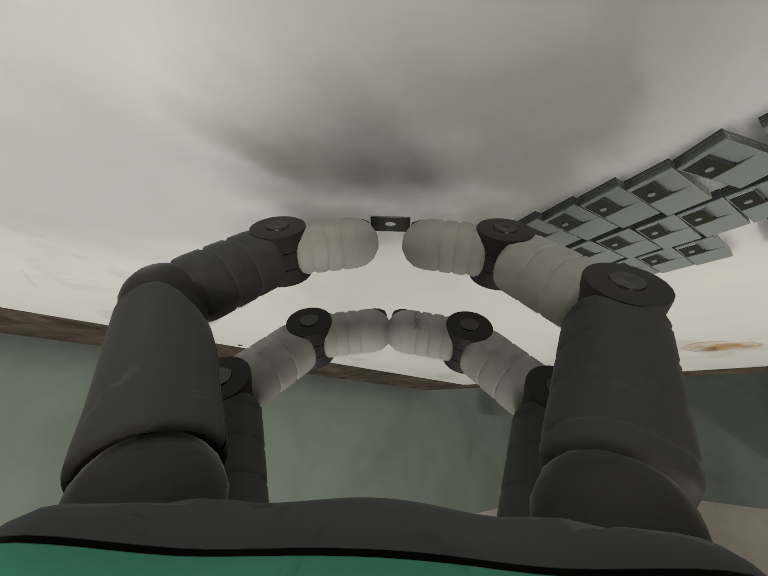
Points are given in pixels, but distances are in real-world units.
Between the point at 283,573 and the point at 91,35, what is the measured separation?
115mm

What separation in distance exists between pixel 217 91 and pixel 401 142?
5.3cm

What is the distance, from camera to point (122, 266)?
20.7 cm

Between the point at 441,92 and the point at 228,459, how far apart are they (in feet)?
0.345

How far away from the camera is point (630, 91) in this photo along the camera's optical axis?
0.295ft

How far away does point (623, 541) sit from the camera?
1.29 inches

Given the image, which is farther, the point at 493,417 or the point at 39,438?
the point at 493,417

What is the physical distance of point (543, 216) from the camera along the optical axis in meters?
0.140

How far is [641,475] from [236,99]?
0.383ft

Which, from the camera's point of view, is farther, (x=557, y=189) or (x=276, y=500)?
(x=276, y=500)

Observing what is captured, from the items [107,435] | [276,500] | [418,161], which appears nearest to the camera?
[107,435]

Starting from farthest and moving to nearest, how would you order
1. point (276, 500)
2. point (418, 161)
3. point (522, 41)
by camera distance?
point (276, 500), point (418, 161), point (522, 41)

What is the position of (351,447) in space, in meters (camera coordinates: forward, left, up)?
(0.712, 0.067, -0.328)

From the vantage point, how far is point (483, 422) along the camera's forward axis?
1.055 meters

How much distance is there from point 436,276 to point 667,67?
0.136m

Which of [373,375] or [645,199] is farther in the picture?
[373,375]

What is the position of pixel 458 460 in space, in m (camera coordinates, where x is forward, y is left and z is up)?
(0.933, -0.200, -0.464)

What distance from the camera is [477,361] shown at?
0.112 meters

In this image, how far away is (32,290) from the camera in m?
0.254

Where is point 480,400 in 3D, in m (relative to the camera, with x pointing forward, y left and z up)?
(1.073, -0.298, -0.348)

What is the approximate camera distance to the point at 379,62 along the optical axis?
0.085m

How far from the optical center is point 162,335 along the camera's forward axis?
60 mm

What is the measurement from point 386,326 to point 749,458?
1.723 m
